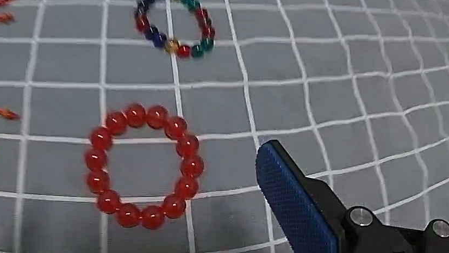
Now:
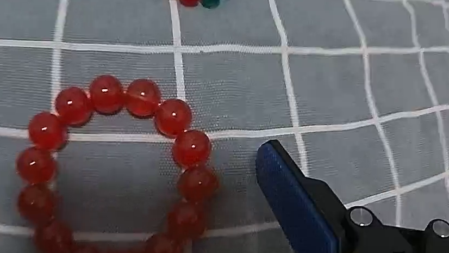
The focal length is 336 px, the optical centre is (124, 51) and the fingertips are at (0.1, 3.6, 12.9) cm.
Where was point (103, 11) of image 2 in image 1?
[129, 63]
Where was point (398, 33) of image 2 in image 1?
[334, 65]
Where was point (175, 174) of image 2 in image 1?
[178, 161]
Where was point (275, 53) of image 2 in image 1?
[239, 86]
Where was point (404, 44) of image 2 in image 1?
[339, 73]
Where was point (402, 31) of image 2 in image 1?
[338, 64]
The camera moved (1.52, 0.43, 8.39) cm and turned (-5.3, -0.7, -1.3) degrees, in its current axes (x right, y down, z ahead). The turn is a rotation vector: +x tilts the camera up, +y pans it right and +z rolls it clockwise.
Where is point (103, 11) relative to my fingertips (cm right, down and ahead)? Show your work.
In image 1: (129, 63)
Lens distortion: small
Without the rotation = (129, 63) rotated by (5.3, 0.7, 1.3) degrees = (133, 32)
Parallax in x = 133 - 103 = 30 px
Pixels from centre = 133 - 124 = 9 px
Depth = (focal length × move right - pixels from centre × move ahead) / parallax = (336 × 1.52 - 9 × 8.39) / 30 = (510.72 - 75.51) / 30 = 435.21 / 30 = 14.5 cm
Right of the camera = (x - centre x) × depth / focal length = (103 - 124) × 14.5 / 336 = -0.9 cm
Down from the camera = (y - centre y) × depth / focal length = (11 - 51) × 14.5 / 336 = -1.7 cm
Offset = (right, down, depth) - fingertips = (-0.9, -1.7, 14.5) - (0.1, 3.6, 12.9) = (-1.0, -5.3, 1.6) cm
Between the fingers? no
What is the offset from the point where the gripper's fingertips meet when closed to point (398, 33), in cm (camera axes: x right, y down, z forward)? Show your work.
In image 1: (334, 65)
Lens distortion: too large to triangulate
Depth by eye ≈ 14.2 cm
Right of the camera ≈ 15.4 cm
Down from the camera ≈ -1.0 cm
Offset = (right, down, depth) - fingertips = (15.4, -1.0, 14.2) - (0.1, 3.6, 12.9) = (15.3, -4.6, 1.3) cm
Between the fingers? no
